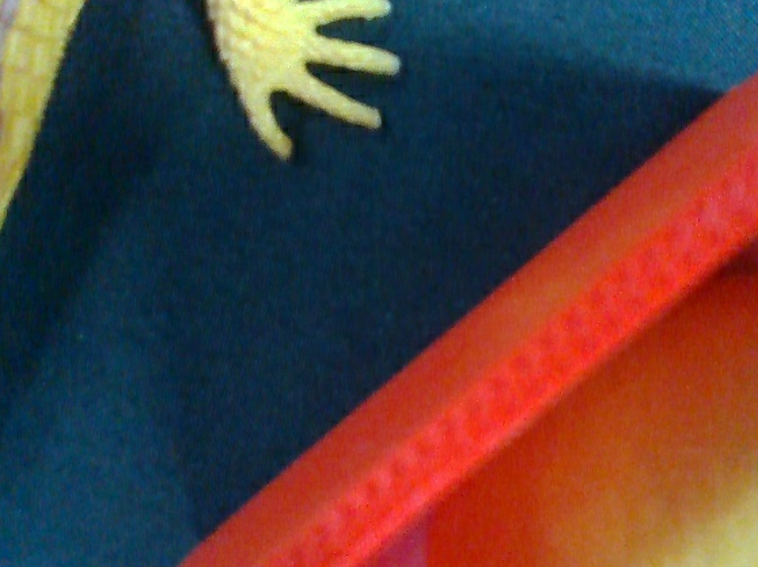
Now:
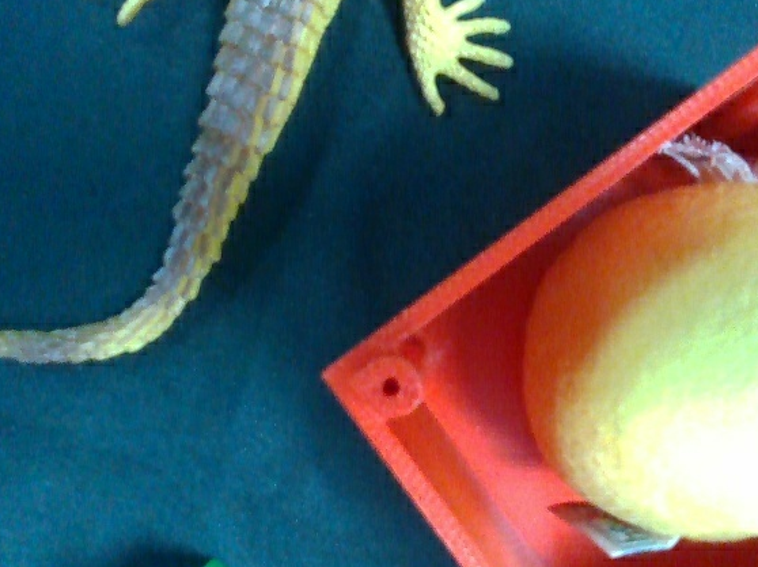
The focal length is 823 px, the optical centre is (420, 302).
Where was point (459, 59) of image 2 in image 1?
[306, 64]
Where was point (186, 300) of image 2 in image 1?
out of view
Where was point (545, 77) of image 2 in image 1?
[454, 85]
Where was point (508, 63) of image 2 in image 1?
[390, 65]
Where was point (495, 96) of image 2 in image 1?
[373, 122]
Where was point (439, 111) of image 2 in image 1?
[283, 154]
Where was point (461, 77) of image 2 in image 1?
[311, 95]
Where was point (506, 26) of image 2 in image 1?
[380, 5]
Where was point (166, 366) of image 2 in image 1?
out of view
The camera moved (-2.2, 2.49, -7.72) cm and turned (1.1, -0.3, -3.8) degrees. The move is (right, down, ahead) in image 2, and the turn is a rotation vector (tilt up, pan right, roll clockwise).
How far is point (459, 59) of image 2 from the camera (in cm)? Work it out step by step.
Match in image 1: (306, 64)
Lens distortion: small
Corrected for the turn = (306, 64) rotated by (-1.1, 0.3, 3.8) degrees = (326, 74)
Parallax in x = 326 - 459 = -133 px
Pixels from centre = 326 - 420 = -94 px
Depth = (focal length * move right - pixels from centre * move ahead) / parallax = (823 * (-2.2) - (-94) * (-7.72)) / (-133) = (-1810.6 - 725.68) / (-133) = -2536.28 / (-133) = 19.1 cm
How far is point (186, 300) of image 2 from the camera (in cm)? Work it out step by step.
Match in image 1: out of view, so can't triangulate
Estimated depth ~ 19.3 cm
